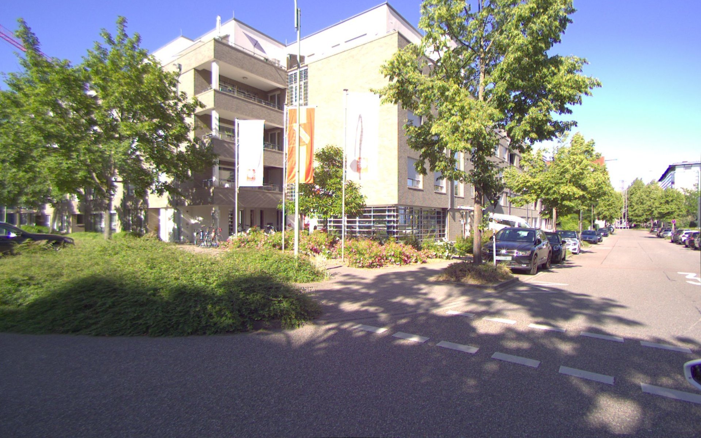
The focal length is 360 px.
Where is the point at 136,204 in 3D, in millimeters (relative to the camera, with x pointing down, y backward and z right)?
(-1264, -28243, -17033)

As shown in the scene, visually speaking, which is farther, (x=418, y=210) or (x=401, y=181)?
(x=418, y=210)

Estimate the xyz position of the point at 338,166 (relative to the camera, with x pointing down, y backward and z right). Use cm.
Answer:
(-237, -1623, -66)

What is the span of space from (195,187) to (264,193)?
4.45 meters

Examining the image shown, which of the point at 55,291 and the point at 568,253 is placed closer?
the point at 55,291

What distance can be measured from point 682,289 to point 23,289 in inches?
556

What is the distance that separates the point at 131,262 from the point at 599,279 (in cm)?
1234

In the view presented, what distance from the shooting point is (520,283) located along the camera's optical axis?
9769mm

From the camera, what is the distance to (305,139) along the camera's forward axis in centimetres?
1486

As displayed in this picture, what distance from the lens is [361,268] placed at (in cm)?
1118

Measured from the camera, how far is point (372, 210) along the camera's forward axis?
2287 cm

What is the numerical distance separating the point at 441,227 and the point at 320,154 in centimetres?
1430

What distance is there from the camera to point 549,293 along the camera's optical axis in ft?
27.5

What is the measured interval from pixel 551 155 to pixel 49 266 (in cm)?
2527

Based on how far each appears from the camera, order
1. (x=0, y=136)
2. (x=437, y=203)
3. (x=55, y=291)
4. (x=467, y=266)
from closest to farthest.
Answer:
(x=55, y=291) < (x=467, y=266) < (x=0, y=136) < (x=437, y=203)

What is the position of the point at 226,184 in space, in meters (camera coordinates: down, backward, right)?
(-2.44, -24.68, -8.73)

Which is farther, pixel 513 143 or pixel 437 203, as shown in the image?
pixel 437 203

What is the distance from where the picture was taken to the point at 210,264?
6.50m

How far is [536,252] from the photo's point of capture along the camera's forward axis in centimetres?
1317

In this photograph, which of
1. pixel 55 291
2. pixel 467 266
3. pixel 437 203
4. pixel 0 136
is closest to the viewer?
pixel 55 291

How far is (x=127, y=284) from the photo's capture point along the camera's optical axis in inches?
230

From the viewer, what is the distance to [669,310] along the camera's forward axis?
268 inches

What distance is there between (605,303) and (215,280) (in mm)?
7588
